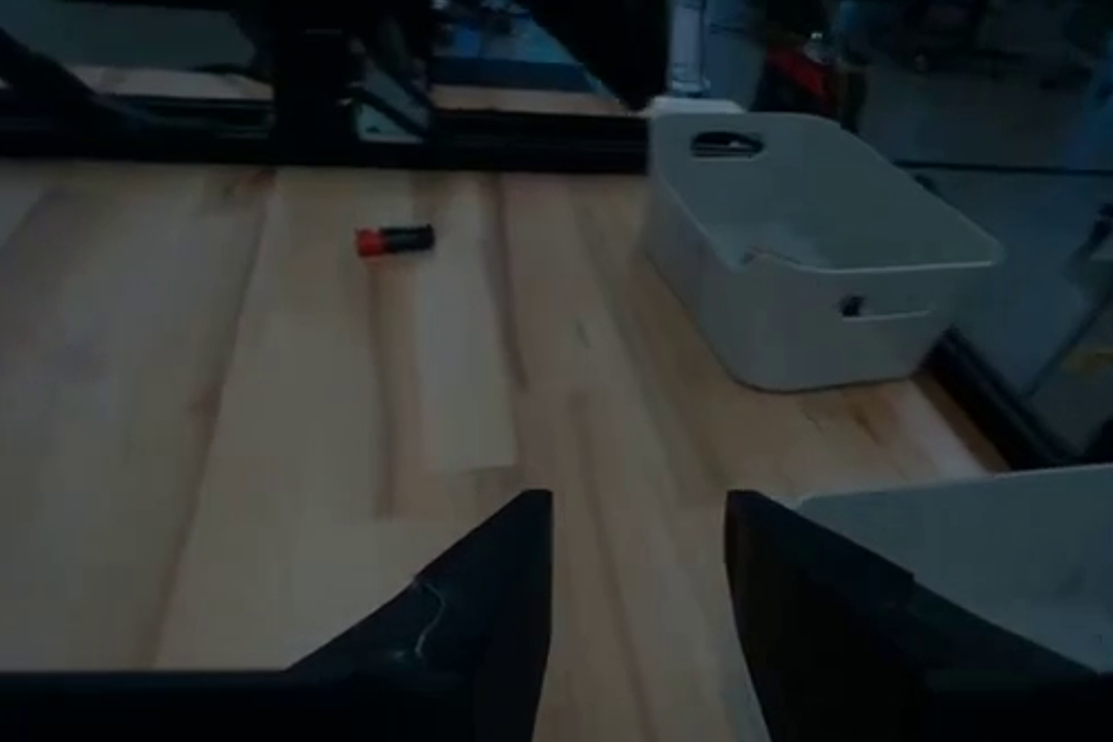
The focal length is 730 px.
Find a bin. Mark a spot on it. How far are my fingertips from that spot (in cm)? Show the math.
Where the fingertips would meet: at (643, 519), depth: about 10.9 cm
Bin: at (857, 229), depth: about 46.9 cm
Forward = object depth - fingertip depth = 46.9 - 10.9 = 36.0 cm
Right of the fingertips: about 17.4 cm
Down from the fingertips: about -12.7 cm
Straight-line distance = sqrt(forward^2 + right^2 + down^2) = sqrt(36.0^2 + 17.4^2 + (-12.7)^2) = 42.0 cm
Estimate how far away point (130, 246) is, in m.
0.42
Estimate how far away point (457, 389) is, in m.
0.36
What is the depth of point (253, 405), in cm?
33.7
